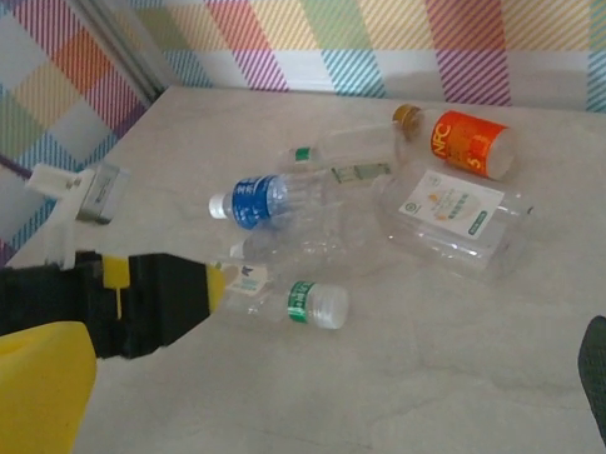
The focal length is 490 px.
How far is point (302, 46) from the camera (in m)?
0.723
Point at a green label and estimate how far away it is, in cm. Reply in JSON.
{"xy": [298, 297], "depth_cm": 47.1}
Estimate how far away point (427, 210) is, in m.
0.487
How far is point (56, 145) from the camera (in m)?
0.849
